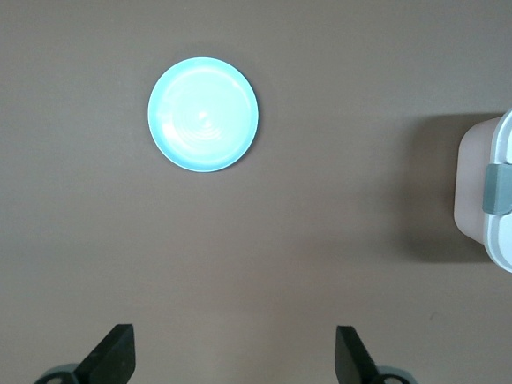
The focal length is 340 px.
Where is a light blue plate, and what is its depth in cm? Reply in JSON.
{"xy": [203, 114], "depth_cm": 57.9}
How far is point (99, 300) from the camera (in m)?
0.65
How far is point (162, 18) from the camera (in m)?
0.56
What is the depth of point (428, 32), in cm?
54.6
